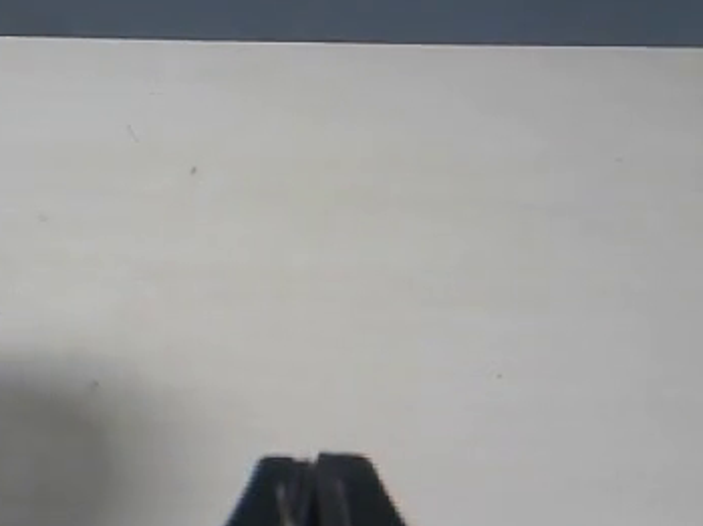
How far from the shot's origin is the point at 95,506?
1.110ft

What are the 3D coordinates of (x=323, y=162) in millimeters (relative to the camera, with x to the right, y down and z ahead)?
(-15, -55, 539)

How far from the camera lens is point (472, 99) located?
0.60 meters

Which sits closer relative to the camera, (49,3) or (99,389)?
(99,389)

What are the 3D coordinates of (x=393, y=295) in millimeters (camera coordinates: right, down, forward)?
(19, 14, 441)

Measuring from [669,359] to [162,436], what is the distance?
0.21m

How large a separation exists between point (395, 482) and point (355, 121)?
0.28 meters

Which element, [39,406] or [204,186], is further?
[204,186]

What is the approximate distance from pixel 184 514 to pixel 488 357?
142mm

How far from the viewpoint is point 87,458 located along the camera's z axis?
0.36 meters

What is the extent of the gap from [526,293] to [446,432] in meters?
0.10

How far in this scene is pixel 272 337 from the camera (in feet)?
1.36

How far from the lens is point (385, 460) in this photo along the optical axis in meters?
0.36

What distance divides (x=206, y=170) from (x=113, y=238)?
3.01 inches

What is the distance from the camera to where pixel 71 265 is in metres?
0.46

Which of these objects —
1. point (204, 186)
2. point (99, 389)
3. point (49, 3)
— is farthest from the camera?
point (49, 3)

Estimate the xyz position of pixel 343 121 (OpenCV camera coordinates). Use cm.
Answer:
(-0.5, -8.2, 57.7)

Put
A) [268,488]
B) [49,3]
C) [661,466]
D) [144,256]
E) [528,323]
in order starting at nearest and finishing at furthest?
[268,488]
[661,466]
[528,323]
[144,256]
[49,3]

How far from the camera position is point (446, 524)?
337mm

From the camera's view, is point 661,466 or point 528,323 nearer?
point 661,466

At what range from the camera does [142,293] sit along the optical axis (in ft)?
1.44

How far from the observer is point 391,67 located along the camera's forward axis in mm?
641

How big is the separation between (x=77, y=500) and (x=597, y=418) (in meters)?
0.19
